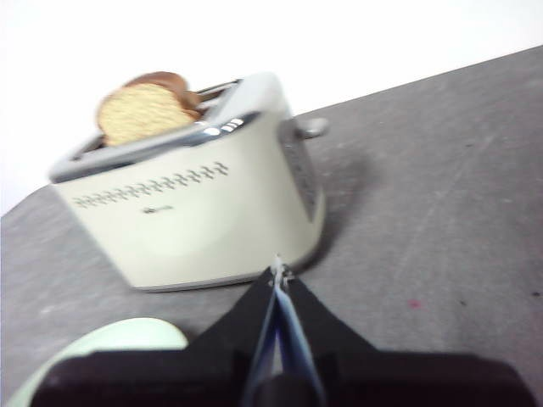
depth to pixel column 385, row 80:
728 millimeters
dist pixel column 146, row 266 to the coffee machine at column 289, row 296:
Not in the image
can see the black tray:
No
sensor-to-pixel column 465, row 191 distance:
418 millimeters
